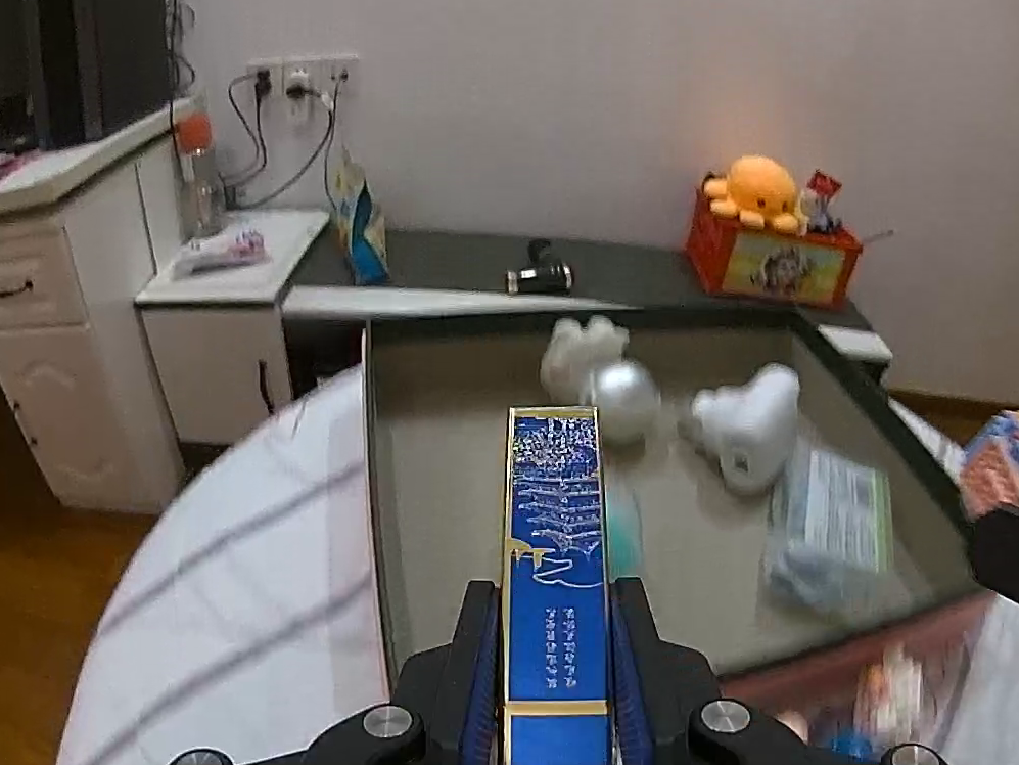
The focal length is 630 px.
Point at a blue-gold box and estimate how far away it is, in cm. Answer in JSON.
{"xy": [553, 592], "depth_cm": 11.2}
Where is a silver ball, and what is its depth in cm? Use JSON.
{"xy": [621, 389], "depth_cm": 32.8}
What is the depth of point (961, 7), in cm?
94.4
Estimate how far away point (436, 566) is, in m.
0.276
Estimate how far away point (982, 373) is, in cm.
161.9
